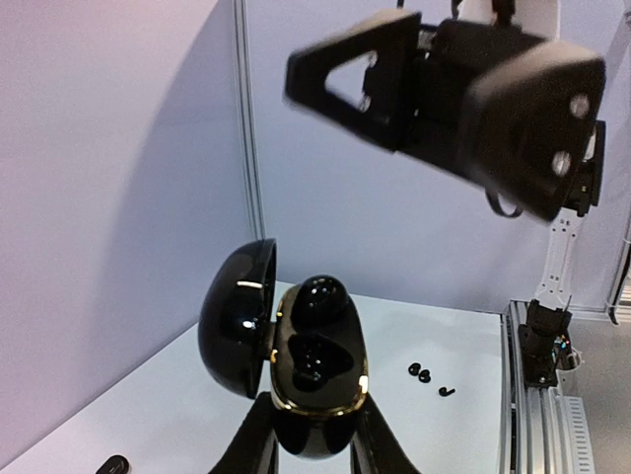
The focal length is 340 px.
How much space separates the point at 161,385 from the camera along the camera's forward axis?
0.574 m

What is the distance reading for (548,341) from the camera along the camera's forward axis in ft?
1.701

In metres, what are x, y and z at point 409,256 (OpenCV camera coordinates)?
(0.252, 0.062, 0.847)

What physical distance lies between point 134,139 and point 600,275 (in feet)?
3.683

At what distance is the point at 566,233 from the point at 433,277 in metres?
0.434

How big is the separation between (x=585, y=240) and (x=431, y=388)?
20.56 inches

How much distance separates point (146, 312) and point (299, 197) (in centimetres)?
50.6

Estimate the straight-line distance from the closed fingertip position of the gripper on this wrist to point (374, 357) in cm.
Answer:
59.1

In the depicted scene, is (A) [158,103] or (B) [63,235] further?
(A) [158,103]

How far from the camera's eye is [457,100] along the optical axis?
0.129m

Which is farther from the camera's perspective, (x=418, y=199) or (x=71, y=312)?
(x=418, y=199)

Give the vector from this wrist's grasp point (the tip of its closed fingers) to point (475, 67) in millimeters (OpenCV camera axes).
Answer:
(68, -122, 26)

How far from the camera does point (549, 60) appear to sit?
0.223 ft

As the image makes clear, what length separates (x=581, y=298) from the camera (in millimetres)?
665

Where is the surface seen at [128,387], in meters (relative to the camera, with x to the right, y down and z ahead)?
(-0.372, 0.313, 0.560)

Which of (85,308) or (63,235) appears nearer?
(63,235)

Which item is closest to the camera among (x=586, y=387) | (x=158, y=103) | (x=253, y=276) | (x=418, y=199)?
(x=253, y=276)

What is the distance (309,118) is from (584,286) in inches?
33.28

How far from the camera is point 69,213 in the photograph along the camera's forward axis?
0.480 metres

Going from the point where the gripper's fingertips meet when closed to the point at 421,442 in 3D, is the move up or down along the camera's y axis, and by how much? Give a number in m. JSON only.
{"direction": "down", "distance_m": 0.269}

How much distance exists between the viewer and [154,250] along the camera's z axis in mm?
675

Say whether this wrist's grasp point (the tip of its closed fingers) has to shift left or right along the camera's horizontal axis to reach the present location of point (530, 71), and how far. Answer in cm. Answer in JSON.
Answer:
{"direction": "right", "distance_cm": 5.2}

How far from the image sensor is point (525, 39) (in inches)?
3.82

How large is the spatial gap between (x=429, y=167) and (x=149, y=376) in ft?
2.553

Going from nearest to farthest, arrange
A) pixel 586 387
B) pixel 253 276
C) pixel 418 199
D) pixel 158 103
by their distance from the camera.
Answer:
pixel 253 276 < pixel 586 387 < pixel 158 103 < pixel 418 199

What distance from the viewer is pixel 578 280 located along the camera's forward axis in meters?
0.659

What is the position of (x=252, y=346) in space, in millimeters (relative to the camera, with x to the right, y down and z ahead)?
(-15, 28, 78)
